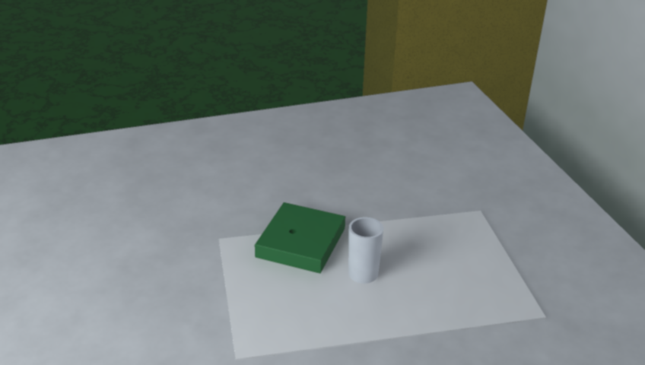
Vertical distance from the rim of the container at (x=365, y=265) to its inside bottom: 6.8 centimetres
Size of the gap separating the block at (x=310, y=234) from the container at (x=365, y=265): 3.1 centimetres
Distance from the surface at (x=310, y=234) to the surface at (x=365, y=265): 9.7 centimetres
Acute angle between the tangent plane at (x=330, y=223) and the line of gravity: 90 deg
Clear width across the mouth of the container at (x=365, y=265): 3.6 centimetres
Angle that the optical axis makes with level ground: 34 deg
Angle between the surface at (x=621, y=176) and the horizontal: 90 deg
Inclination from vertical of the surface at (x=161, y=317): 90 deg
